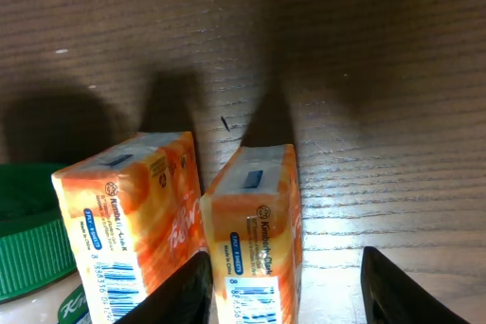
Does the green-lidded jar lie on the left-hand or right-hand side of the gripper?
left

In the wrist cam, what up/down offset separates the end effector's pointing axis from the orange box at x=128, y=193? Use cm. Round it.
3 cm up

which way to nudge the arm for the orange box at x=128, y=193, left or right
left

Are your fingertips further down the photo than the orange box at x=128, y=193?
yes

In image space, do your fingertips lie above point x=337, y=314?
yes

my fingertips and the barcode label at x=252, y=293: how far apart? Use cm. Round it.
approx. 1 cm

